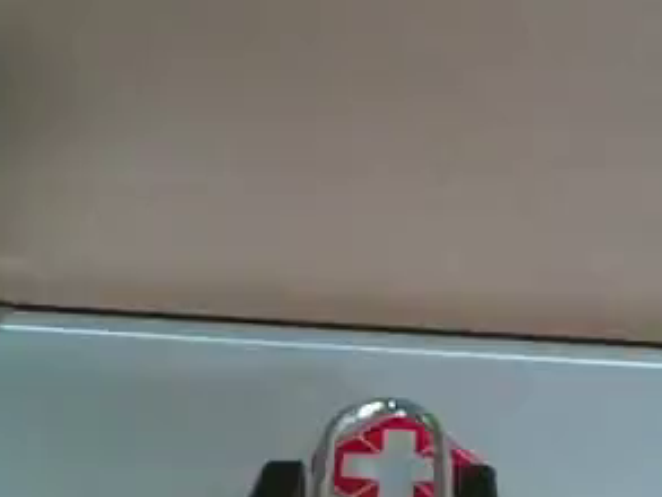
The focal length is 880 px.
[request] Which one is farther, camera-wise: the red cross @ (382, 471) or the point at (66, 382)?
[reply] The point at (66, 382)
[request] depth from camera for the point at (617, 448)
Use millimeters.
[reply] About 188 mm
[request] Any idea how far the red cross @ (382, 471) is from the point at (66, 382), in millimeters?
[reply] About 79 mm
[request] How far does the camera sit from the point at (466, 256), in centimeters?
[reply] About 21.8 cm
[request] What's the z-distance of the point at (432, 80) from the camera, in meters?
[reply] About 0.196 m
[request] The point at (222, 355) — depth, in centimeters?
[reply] About 21.8 cm
